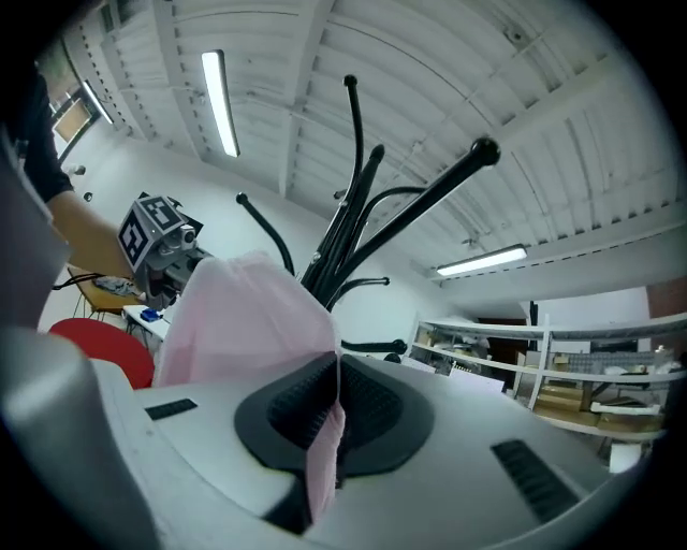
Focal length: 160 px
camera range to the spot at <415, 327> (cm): 248.3
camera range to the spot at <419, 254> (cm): 257.5
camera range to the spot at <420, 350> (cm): 239.0
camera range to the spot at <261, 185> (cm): 210.0
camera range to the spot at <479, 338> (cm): 221.3
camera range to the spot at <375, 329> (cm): 221.1
